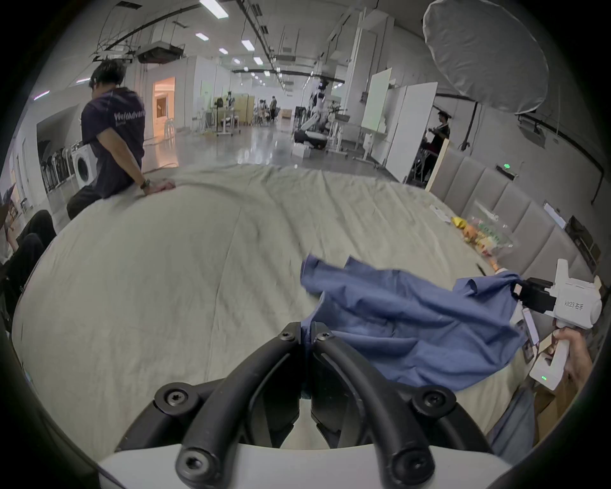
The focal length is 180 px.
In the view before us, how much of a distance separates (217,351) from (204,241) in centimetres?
24.9

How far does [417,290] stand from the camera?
0.317 m

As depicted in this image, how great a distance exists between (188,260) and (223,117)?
6365 millimetres

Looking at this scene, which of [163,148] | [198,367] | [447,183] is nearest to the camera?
[198,367]

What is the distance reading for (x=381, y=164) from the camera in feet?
10.653

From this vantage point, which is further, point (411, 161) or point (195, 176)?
point (411, 161)

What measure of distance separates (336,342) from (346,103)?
5.856 m

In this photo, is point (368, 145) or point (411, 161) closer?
point (411, 161)

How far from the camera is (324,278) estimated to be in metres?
0.334

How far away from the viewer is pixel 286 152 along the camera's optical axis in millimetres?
3057

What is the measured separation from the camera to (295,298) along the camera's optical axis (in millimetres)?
306

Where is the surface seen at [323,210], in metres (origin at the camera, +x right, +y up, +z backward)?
(0.055, 0.106, -0.551)

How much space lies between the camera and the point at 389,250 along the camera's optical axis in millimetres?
456

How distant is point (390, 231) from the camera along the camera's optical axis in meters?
0.525

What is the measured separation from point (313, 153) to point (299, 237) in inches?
128.38

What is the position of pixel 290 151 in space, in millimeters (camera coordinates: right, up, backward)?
(-287, 1781, -3141)

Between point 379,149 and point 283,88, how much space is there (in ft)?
14.063

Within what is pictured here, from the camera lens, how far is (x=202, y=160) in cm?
251.0

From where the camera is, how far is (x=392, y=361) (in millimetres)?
217

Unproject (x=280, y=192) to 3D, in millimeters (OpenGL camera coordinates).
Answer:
(-89, 184, -608)

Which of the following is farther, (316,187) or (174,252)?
(316,187)

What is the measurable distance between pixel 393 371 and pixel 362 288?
150 millimetres

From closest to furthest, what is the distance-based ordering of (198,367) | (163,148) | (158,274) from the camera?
(198,367) → (158,274) → (163,148)
